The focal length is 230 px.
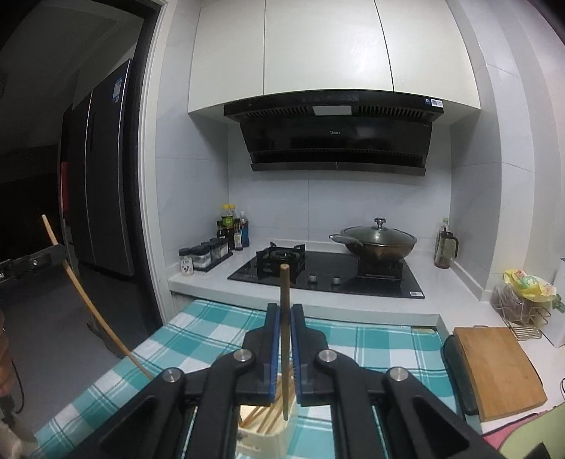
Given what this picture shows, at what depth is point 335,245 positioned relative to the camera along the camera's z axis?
1.215 metres

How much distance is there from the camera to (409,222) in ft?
3.540

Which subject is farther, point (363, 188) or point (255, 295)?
point (363, 188)

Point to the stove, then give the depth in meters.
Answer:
(325,270), 0.942 meters

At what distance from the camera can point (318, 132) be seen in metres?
0.961

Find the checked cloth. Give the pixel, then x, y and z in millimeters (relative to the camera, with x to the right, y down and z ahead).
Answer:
(381, 349), at (272, 322, 526)

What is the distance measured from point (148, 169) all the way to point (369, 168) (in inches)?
39.25

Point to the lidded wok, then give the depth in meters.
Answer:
(377, 242), 0.776 meters

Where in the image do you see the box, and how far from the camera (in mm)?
(265, 443), 220 mm

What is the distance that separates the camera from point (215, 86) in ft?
2.777

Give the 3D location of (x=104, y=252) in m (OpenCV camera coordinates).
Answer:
(-0.927, 0.097, 0.935)

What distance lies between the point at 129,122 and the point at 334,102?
791mm

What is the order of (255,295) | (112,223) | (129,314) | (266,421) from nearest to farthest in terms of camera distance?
(266,421), (255,295), (112,223), (129,314)

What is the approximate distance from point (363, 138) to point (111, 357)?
7.206 feet

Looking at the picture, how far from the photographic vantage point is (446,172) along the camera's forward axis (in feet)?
3.136

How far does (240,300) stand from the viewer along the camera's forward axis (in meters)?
0.763

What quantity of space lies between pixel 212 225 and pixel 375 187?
87.5 centimetres

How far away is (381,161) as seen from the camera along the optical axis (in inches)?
38.45

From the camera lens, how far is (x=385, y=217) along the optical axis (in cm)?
111.5

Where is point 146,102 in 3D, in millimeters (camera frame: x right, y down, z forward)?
(-509, -493, 663)
